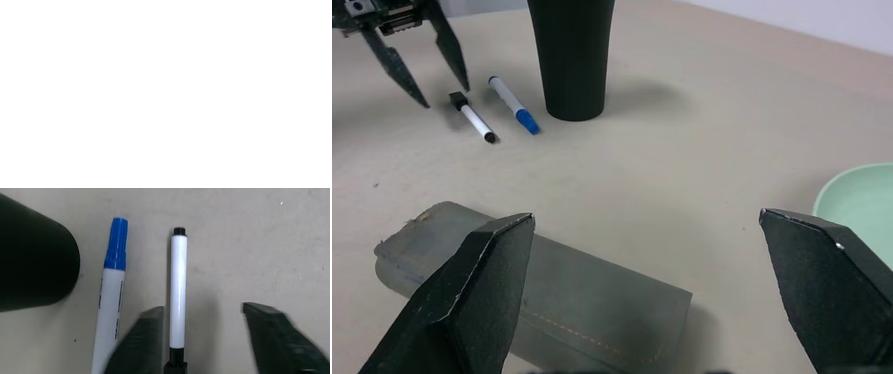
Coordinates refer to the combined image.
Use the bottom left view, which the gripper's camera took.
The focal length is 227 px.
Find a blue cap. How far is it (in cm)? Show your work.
Pixel: (116, 244)
Endpoints: (114, 268), (121, 217)
Span in pixels = sqrt((121 - 114)**2 + (268 - 217)**2) = 51 px
Physical span ~ 2.9 cm
Depth = focal length * physical span / span in pixels = 227 * 2.9 / 51 = 12.9 cm
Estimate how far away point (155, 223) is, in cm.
13.8
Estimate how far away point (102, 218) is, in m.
0.143
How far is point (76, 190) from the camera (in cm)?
14.6
